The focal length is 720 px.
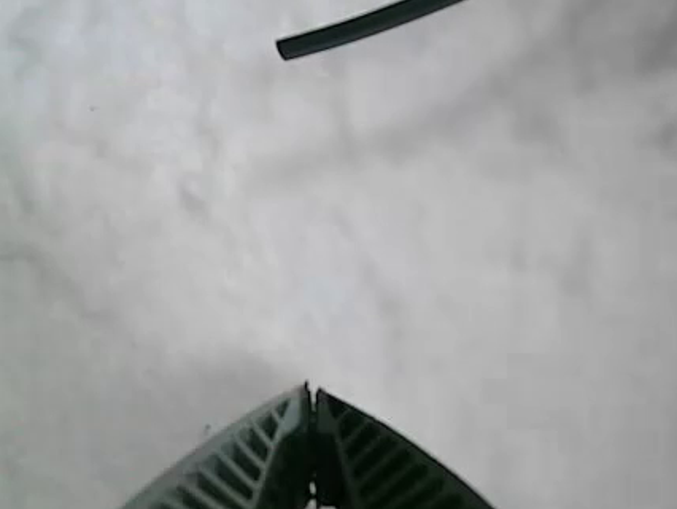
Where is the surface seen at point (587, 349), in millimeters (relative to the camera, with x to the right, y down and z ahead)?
(42, 16, 121)

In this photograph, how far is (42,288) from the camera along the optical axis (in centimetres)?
13.9

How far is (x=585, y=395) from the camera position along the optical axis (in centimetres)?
12.0

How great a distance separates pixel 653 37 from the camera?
123 mm

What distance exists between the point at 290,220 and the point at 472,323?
0.123 ft

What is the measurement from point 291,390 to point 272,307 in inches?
0.60

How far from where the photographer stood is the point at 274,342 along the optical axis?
130 millimetres

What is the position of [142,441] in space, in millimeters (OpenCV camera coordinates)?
(-36, 34, 132)

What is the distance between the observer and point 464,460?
0.402 feet

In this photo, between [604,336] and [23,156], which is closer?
[604,336]

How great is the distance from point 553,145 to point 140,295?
79mm

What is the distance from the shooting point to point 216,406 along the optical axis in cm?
13.1

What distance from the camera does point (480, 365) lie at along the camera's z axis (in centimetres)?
12.3

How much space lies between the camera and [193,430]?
13.1cm

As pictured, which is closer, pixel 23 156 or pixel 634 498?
pixel 634 498

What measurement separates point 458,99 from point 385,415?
5.7cm

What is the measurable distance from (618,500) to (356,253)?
0.060 meters

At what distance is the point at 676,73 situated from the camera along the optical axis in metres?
0.122

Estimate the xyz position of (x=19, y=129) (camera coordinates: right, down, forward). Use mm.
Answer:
(-62, -24, 142)

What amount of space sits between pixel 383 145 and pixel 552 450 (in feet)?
0.196
